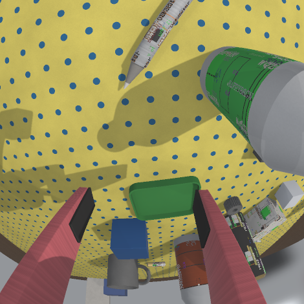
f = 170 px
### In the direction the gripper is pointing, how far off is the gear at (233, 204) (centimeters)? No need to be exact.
9

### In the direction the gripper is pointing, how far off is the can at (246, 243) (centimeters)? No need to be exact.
5

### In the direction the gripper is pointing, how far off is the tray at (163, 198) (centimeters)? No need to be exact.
9

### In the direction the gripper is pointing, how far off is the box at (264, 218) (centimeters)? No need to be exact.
9

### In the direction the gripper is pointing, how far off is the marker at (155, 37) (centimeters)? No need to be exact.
4

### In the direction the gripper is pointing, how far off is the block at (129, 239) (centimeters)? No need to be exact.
6

